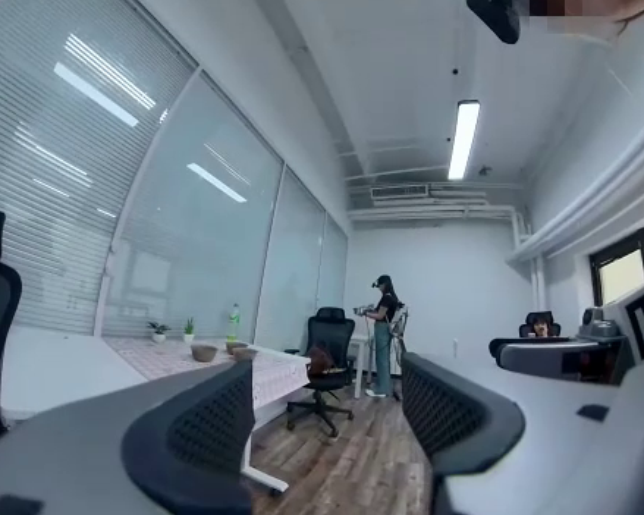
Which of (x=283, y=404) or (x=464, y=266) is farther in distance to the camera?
(x=464, y=266)

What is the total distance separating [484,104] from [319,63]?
1958mm

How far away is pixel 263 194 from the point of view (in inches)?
68.73

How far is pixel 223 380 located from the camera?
69mm

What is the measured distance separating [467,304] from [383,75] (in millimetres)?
3468

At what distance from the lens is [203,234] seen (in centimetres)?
122.4

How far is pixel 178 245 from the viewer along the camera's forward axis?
106.8cm

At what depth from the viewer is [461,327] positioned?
3112 mm

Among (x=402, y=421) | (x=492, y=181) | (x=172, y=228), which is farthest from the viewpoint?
(x=492, y=181)

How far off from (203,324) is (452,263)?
12.110ft

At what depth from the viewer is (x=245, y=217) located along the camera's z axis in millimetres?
1569

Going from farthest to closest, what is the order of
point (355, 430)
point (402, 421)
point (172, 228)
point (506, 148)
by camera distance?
point (506, 148) > point (402, 421) > point (355, 430) > point (172, 228)

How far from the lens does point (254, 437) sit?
1.421m

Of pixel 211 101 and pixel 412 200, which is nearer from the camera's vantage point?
pixel 211 101

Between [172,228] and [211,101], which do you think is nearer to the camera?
[172,228]

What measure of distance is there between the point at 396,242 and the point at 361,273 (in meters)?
0.853

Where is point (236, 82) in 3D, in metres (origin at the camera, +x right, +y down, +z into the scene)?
(-0.641, -1.302, 1.316)

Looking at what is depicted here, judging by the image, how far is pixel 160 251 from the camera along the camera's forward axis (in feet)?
3.198

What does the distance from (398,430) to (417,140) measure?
3525mm

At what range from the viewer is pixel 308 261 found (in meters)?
2.558

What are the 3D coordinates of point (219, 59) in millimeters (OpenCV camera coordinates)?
(-721, -1372, 1123)

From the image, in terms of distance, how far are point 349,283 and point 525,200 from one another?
3500mm

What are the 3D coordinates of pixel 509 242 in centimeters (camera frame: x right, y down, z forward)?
(327.6, -22.2, 316.7)
